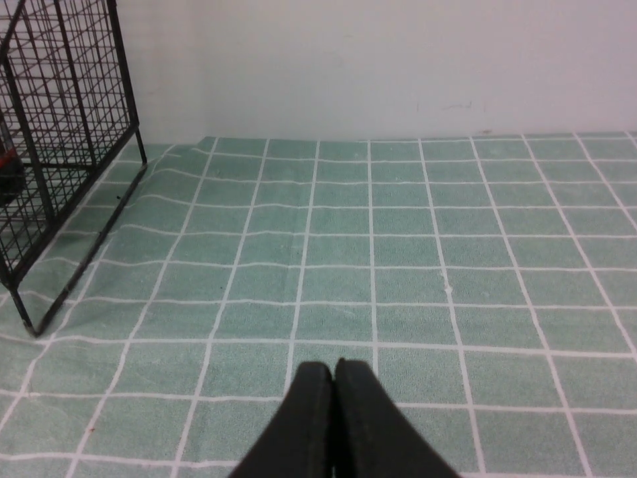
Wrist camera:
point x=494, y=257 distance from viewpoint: 40.9cm
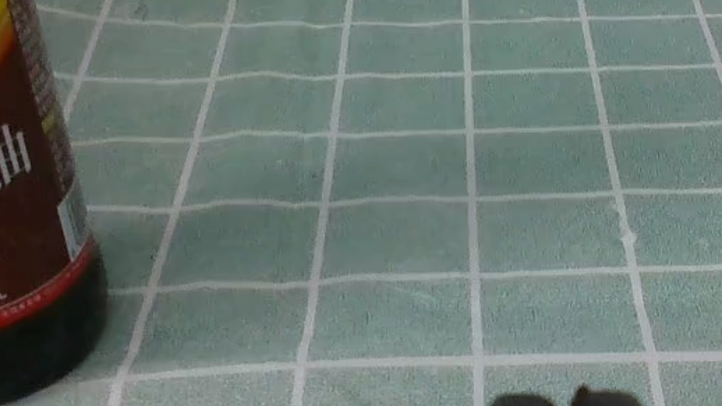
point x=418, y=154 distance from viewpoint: 43.0cm
